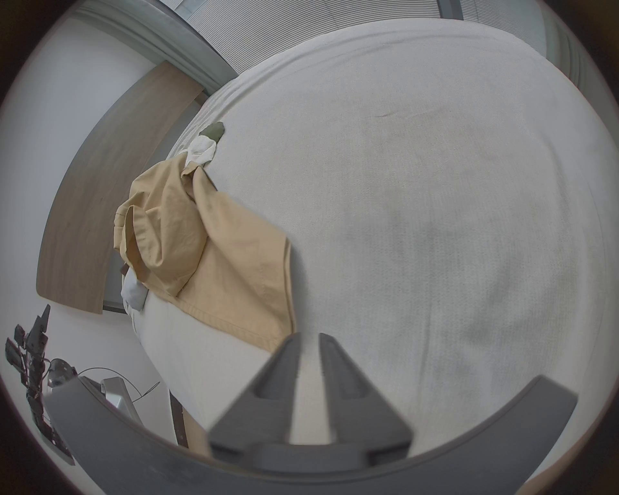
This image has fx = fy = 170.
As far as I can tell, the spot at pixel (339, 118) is 17.5 centimetres from the camera.
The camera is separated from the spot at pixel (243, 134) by 28.2 centimetres.
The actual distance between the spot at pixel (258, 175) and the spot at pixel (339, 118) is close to 13.1 centimetres.
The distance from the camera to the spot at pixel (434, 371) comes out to 7.6 centimetres.
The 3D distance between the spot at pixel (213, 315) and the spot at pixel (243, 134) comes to 32.5 centimetres.
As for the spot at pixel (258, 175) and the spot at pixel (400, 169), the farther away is the spot at pixel (258, 175).
